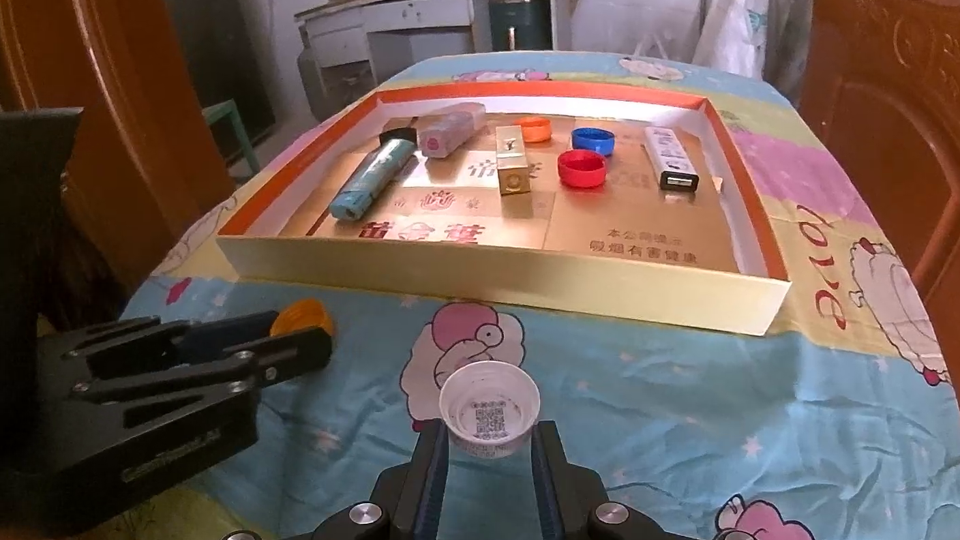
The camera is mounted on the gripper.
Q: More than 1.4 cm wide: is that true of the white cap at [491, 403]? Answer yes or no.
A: Yes
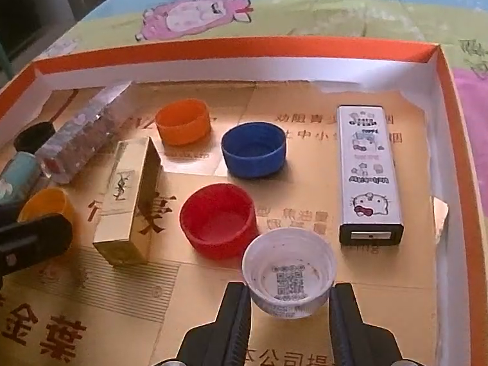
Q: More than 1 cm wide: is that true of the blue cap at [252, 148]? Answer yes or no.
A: Yes
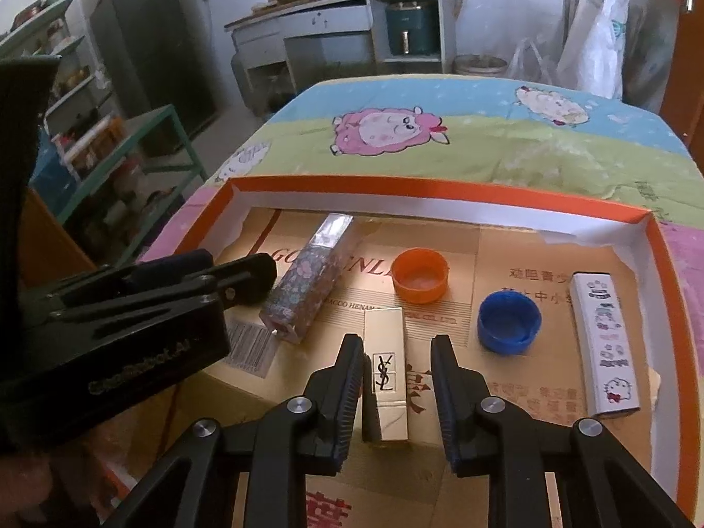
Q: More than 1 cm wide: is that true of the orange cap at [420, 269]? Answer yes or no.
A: Yes
